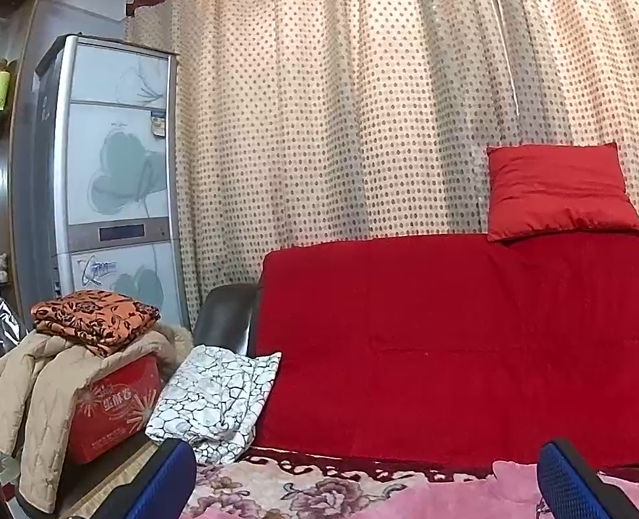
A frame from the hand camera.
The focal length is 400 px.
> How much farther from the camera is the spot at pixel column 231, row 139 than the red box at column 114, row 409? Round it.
~61 centimeters.
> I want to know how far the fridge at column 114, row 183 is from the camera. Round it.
~122 centimeters.
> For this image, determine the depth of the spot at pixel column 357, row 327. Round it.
~94 centimeters.
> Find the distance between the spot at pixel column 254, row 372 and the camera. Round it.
~101 centimeters.
